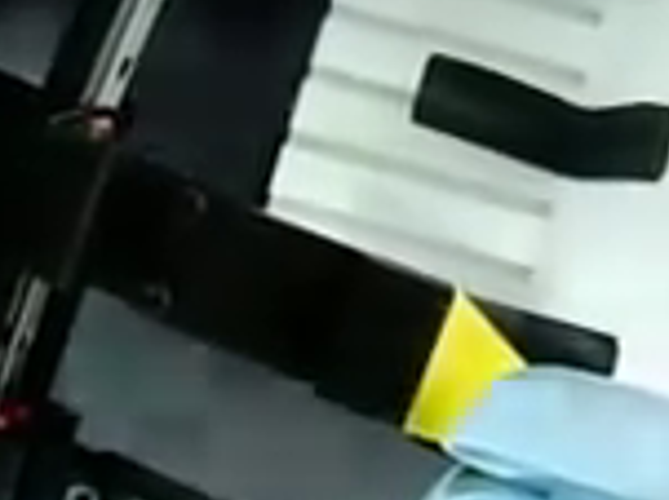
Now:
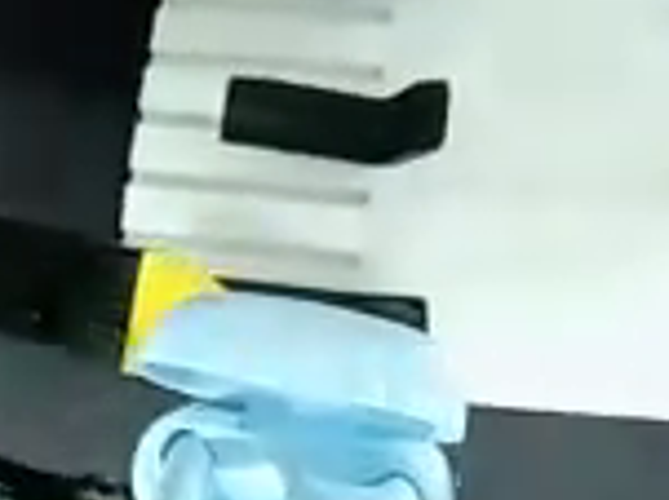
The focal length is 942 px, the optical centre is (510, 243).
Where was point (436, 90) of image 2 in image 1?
[662, 116]
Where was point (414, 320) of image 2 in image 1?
[605, 360]
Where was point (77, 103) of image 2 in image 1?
[218, 36]
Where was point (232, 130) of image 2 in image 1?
[425, 112]
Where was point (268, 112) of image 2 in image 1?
[467, 101]
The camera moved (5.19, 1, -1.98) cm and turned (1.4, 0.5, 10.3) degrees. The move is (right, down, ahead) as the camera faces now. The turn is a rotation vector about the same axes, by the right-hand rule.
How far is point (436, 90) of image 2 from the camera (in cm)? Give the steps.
Same point in image 1: (662, 116)
Lens distortion: small
Corrected for the turn = (662, 116) rotated by (-1.4, -0.5, -10.3) degrees = (630, 115)
Parallax in x = 630 - 436 = 194 px
Pixels from centre = 630 - 510 = 120 px
Depth = (focal length * move right - pixels from centre * move ahead) / parallax = (942 * 5.19 - 120 * (-1.98)) / 194 = (4888.98 - (-237.6)) / 194 = 5126.58 / 194 = 26.4 cm
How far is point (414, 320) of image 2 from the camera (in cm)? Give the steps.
Same point in image 1: (605, 360)
Lens distortion: small
Corrected for the turn = (605, 360) rotated by (-1.4, -0.5, -10.3) degrees = (619, 365)
Parallax in x = 619 - 414 = 205 px
Pixels from centre = 619 - 510 = 109 px
Depth = (focal length * move right - pixels from centre * move ahead) / parallax = (942 * 5.19 - 109 * (-1.98)) / 205 = (4888.98 - (-215.82)) / 205 = 5104.8 / 205 = 24.9 cm
